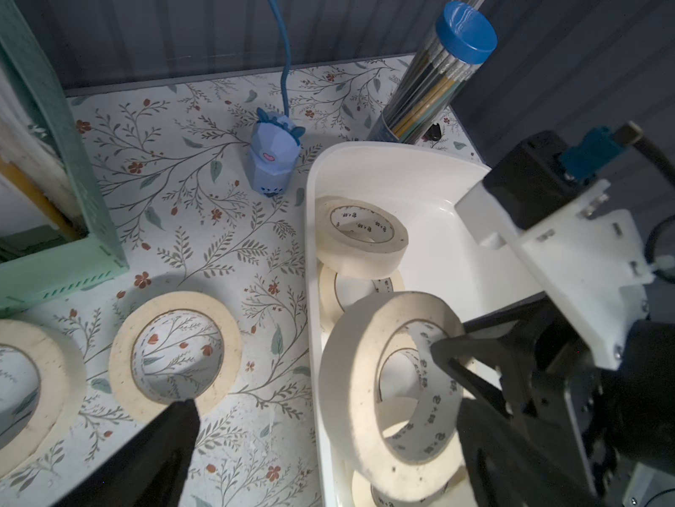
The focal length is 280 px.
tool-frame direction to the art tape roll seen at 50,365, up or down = Down.
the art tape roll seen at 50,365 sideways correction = 228 millimetres to the left.
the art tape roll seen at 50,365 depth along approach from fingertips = 109 millimetres.
